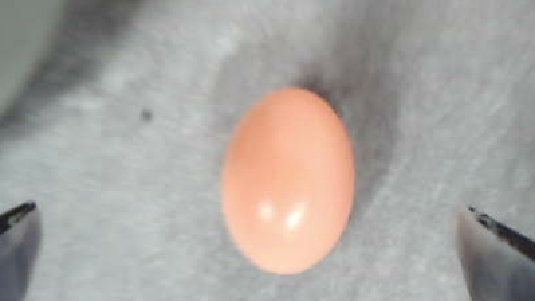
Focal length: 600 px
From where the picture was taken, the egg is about 7 inches away.
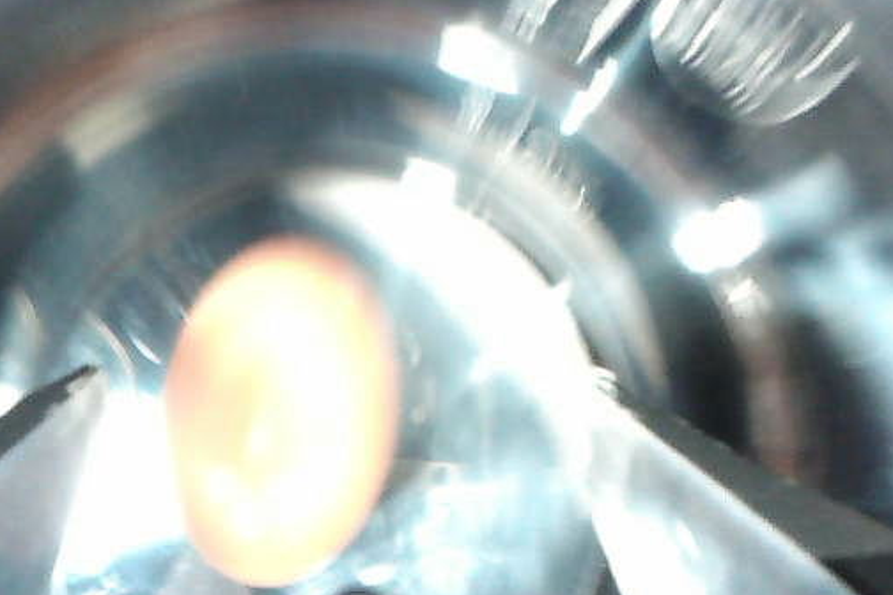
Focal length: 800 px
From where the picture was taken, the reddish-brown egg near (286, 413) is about 5 inches away.
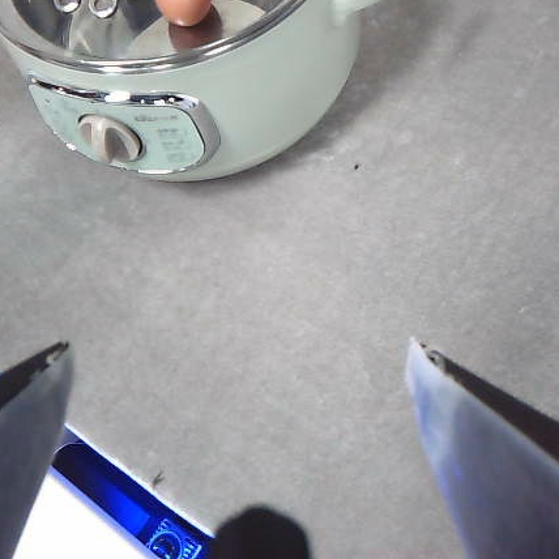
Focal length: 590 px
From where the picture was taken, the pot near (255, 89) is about 14 inches away.
